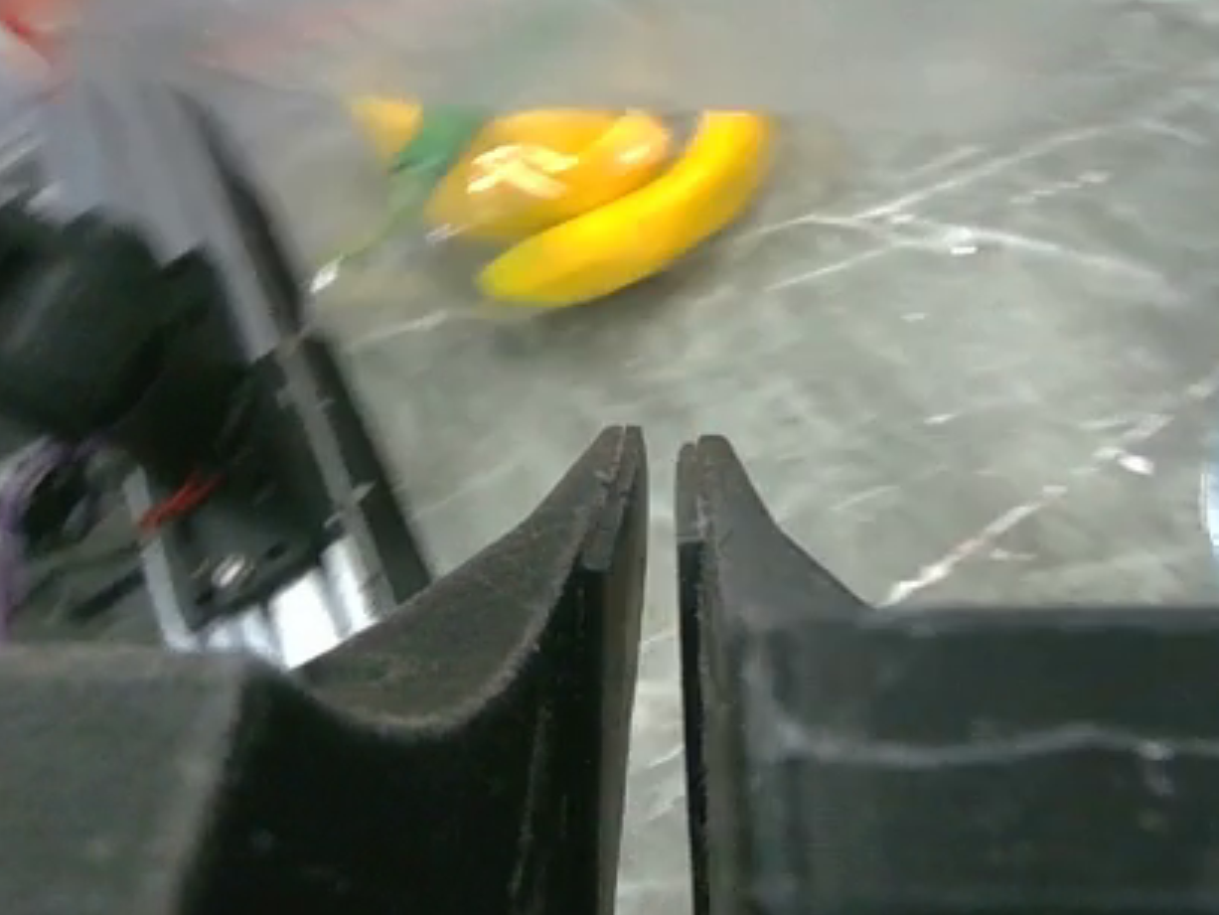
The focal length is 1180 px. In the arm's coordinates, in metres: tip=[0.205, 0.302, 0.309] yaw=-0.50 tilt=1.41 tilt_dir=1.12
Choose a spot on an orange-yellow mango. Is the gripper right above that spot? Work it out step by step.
Orange-yellow mango: at (514, 171)
Going straight down, the gripper lands at: (946, 782)
Offset right in the picture ≈ -0.152 m
Offset up in the picture ≈ 0.243 m
Picture right, in the arm's axes = (cos(yaw), sin(yaw)) = (cos(-0.50), sin(-0.50)) = (0.878, -0.479)
Picture up, in the arm's axes = (-sin(yaw), cos(yaw)) = (0.479, 0.878)
Move = offset right * picture right + offset up * picture up = -0.152 * (0.878, -0.479) + 0.243 * (0.479, 0.878) = (-0.017, 0.286) m
New position = tip + move = (0.205, 0.302) + (-0.017, 0.286) = (0.188, 0.588) m
Distance to move = sqrt((-0.017)^2 + 0.286^2) = 0.287 m
Lined up (within 0.02 m)? 0.287 >= 0.02, so no
